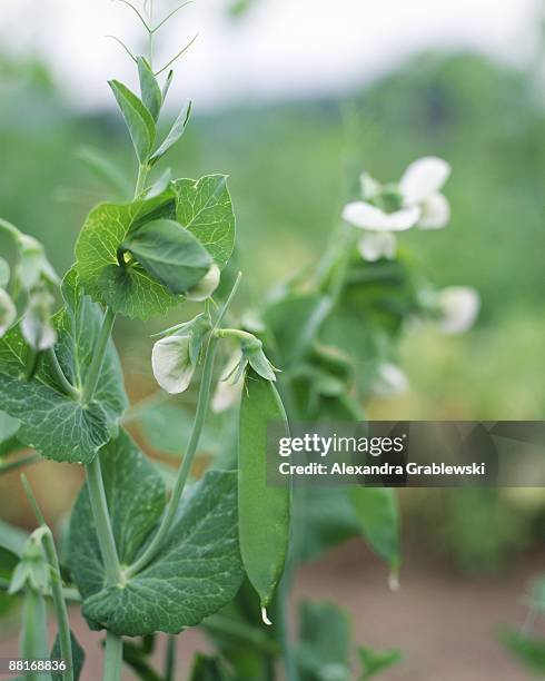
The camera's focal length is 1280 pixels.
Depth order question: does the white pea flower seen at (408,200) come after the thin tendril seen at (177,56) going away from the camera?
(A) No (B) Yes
(B) Yes

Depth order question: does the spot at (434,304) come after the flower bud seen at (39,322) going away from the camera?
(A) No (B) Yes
(B) Yes

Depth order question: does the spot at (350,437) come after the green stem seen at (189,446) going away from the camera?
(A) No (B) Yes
(B) Yes

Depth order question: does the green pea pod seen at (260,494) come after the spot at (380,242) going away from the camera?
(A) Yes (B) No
(B) No

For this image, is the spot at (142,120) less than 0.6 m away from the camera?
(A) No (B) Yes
(B) Yes

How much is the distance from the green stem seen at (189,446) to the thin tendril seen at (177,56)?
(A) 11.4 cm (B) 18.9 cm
(A) 11.4 cm

